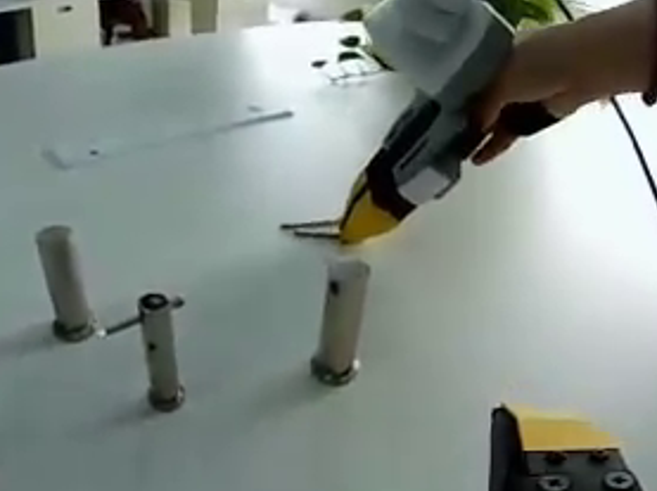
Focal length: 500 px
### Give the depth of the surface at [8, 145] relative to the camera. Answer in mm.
About 471 mm.

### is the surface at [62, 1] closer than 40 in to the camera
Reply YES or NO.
NO.

